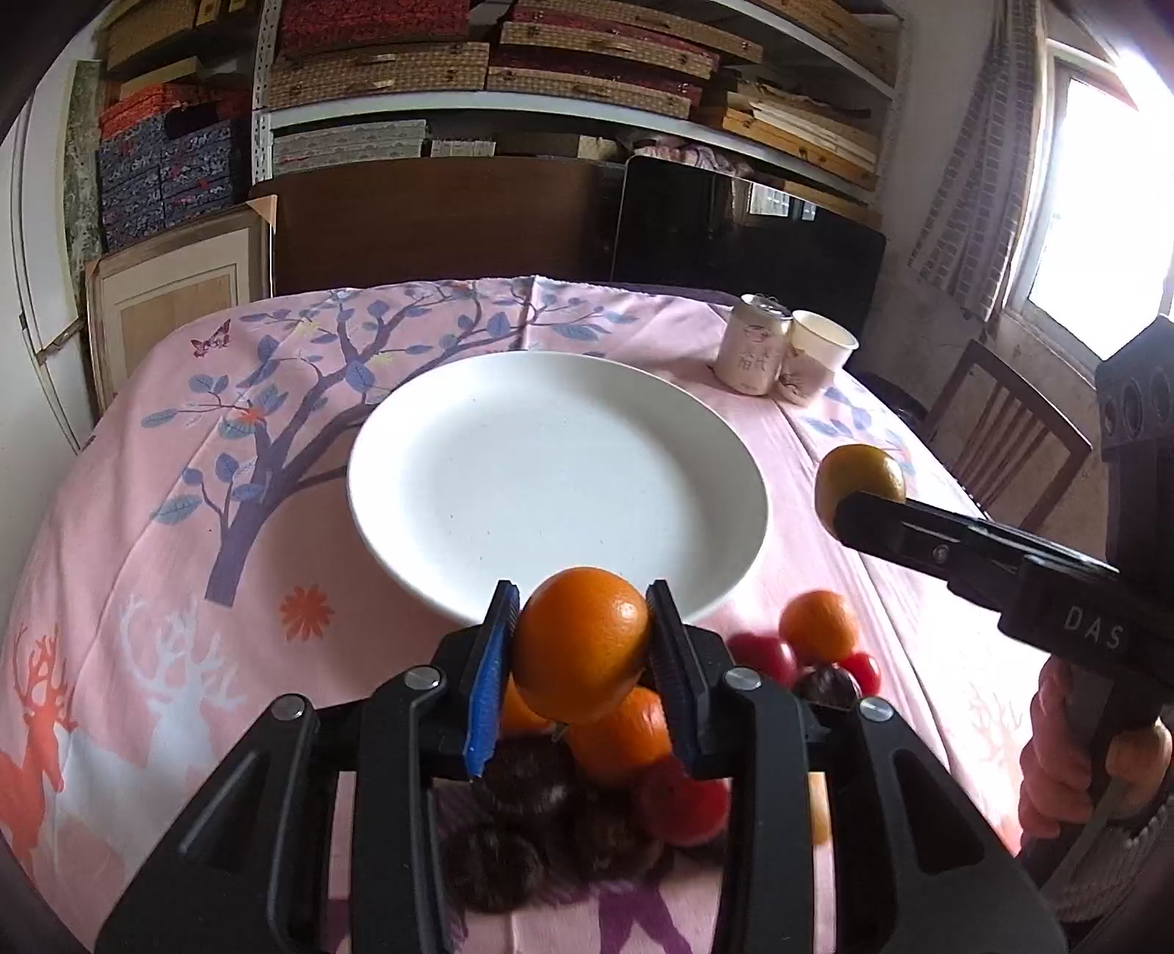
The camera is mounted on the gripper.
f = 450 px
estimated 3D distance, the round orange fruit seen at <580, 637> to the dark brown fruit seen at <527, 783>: 9 cm.
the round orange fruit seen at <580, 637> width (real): 3 cm.
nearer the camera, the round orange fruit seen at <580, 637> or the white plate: The round orange fruit.
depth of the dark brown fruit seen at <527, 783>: 14 cm.
